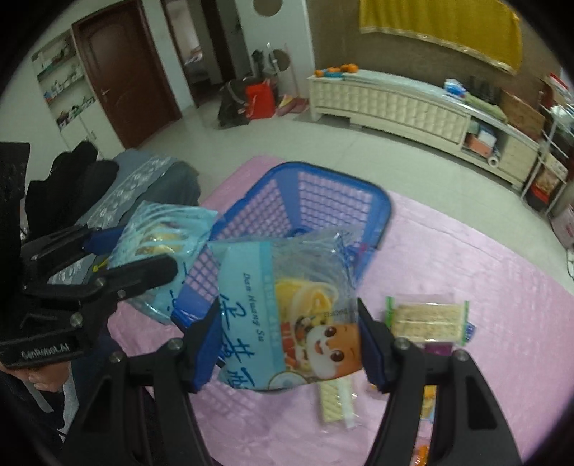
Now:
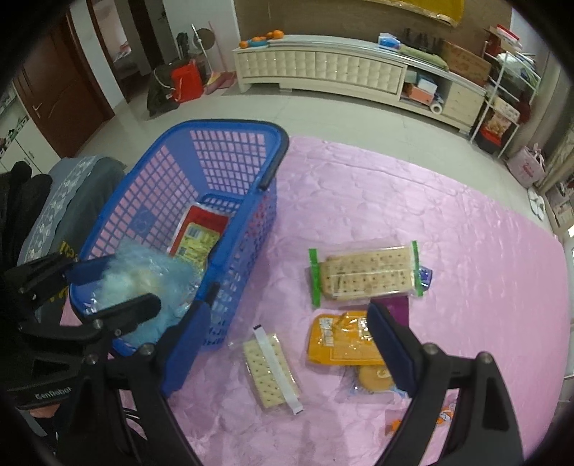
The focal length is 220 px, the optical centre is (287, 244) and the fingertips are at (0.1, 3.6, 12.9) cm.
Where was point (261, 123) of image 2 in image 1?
[370, 182]
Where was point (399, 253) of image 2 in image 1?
[453, 309]
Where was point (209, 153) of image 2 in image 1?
[313, 196]
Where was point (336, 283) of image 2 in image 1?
[403, 328]
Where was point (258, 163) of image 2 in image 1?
[358, 216]
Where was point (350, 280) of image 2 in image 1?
[414, 327]
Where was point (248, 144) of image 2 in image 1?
[353, 197]
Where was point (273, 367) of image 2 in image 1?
[341, 388]
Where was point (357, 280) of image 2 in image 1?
[419, 327]
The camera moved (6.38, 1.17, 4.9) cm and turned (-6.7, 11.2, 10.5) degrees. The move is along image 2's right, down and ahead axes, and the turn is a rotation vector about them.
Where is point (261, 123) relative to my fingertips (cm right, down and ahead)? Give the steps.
Same point in image 1: (370, 182)
Lens distortion: too large to triangulate
Depth by eye: about 20.8 cm
Right of the camera: about -2.7 cm
Down from the camera: about -13.0 cm
Offset = (right, down, depth) - fingertips = (-2.7, -13.0, 20.8) - (0.1, 3.6, 12.9) = (-2.8, -16.6, 7.9) cm
Would closing now pinch that exact spot? no
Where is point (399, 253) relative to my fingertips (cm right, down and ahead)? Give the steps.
Same point in image 1: (453, 309)
Lens distortion: too large to triangulate
Depth by eye: about 22.7 cm
Right of the camera: about 12.7 cm
Down from the camera: about 1.0 cm
Offset = (right, down, depth) - fingertips = (12.7, 1.0, 22.7) - (0.1, 3.6, 12.9) = (12.6, -2.6, 9.8) cm
Would closing now pinch that exact spot? no
